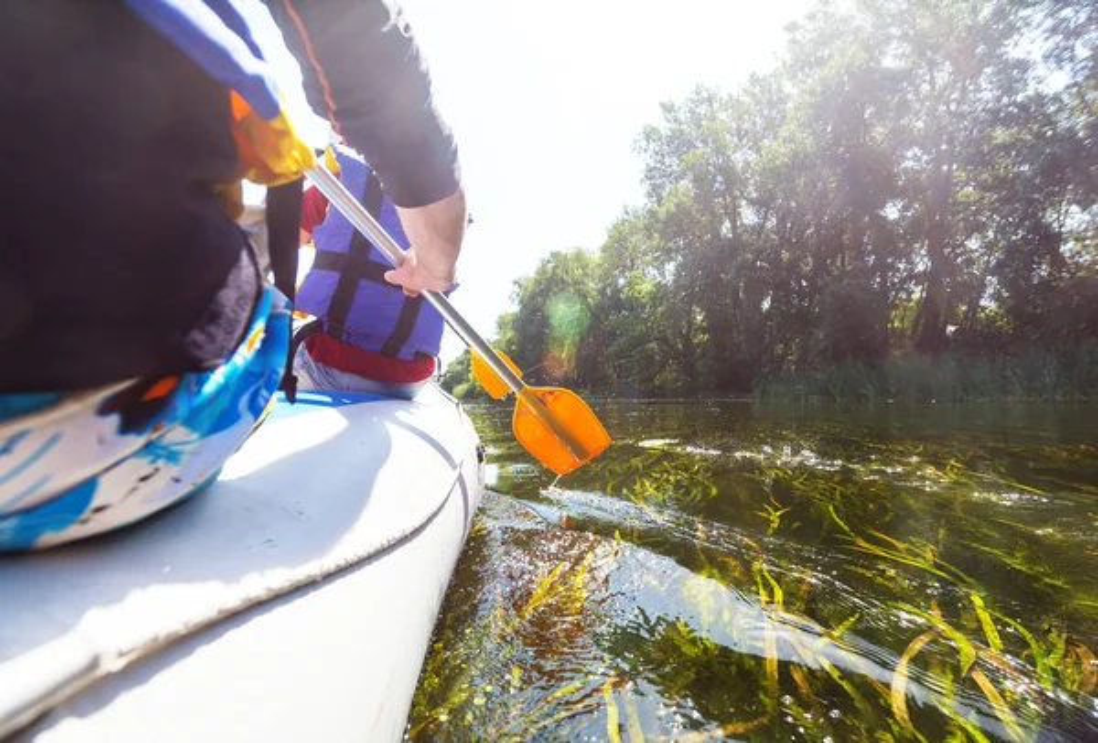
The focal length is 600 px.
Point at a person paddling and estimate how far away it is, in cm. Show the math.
Position in the image: (361, 299)
Opposite edges: (333, 147), (377, 392)
Span in pixels = √((377 − 333)² + (392 − 147)²) = 249 px
Real span ≈ 69.3 cm
Distance = focal length × real span / span in pixels = 600 × 69.3 / 249 = 167.0 cm
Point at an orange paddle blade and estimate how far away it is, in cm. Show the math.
Position in the image: (559, 429)
Opposite edges: (518, 398), (595, 456)
Span in pixels = √((595 − 518)² + (456 − 398)²) = 96 px
Real span ≈ 30.4 cm
Distance = focal length × real span / span in pixels = 600 × 30.4 / 96 = 190.0 cm
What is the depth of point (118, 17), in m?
0.578
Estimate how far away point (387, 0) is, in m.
0.731
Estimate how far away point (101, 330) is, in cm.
60.1
